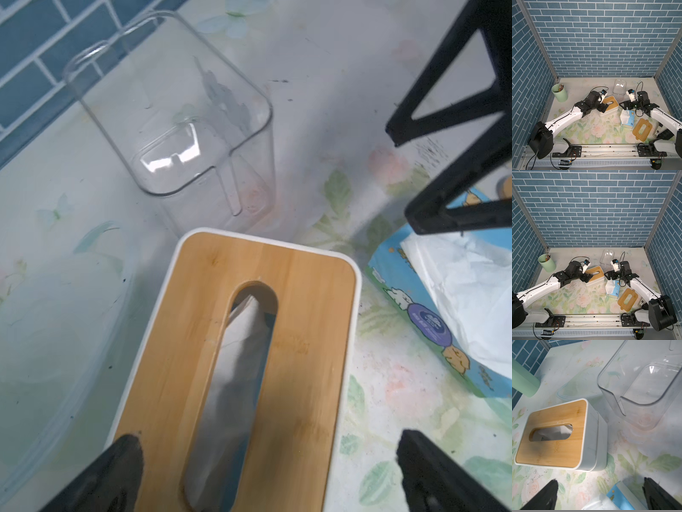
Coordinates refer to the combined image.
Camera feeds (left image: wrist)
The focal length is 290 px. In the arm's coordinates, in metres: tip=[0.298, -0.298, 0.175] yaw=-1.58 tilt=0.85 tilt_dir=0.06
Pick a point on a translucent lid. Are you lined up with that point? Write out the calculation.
Translucent lid: pixel (46, 333)
Going straight down, the gripper lands at: (279, 422)
Offset right in the picture ≈ -0.237 m
Offset up in the picture ≈ 0.067 m
Picture right, in the arm's axes = (cos(yaw), sin(yaw)) = (cos(-1.58), sin(-1.58)) = (-0.009, -1.000)
Picture up, in the arm's axes = (-sin(yaw), cos(yaw)) = (1.000, -0.009)
Move = offset right · picture right + offset up · picture up = -0.237 · (-0.009, -1.000) + 0.067 · (1.000, -0.009) = (0.069, 0.236) m
Goal = tip + move = (0.298, -0.298) + (0.069, 0.236) = (0.367, -0.062) m
Length of the move = √(0.069² + 0.236²) = 0.246 m
Lined up (within 0.02 m)? 0.246 ≥ 0.02, so no
